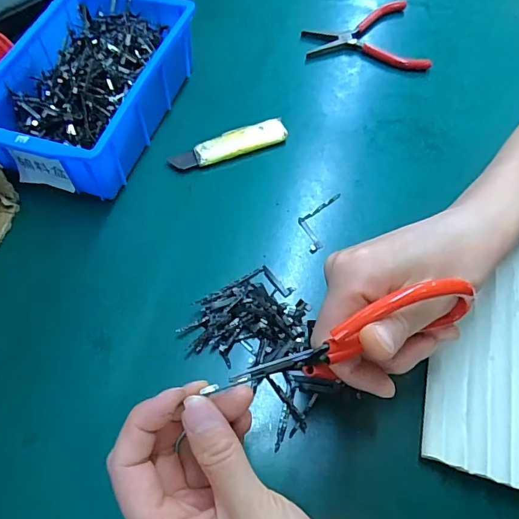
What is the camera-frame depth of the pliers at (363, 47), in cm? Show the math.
Opposite edges: (300, 37), (406, 2)
Actual size parallel to the image plane ≈ 11.3 cm
Apparent size = sqrt((406 - 300)^2 + (37 - 2)^2) = 112 px
Focal length ≈ 450 px
Distance = focal length * actual size / apparent size = 450 * 11.3 / 112 = 45.4 cm
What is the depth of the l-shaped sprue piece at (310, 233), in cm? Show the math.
Opposite edges: (332, 196), (312, 254)
Actual size parallel to the image plane ≈ 4.9 cm
Apparent size = sqrt((332 - 312)^2 + (254 - 196)^2) = 61 px
Distance = focal length * actual size / apparent size = 450 * 4.9 / 61 = 36.1 cm
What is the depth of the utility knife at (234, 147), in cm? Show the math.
Opposite edges: (168, 165), (285, 127)
Actual size parallel to the image plane ≈ 10.8 cm
Apparent size = sqrt((285 - 168)^2 + (165 - 127)^2) = 123 px
Distance = focal length * actual size / apparent size = 450 * 10.8 / 123 = 39.5 cm
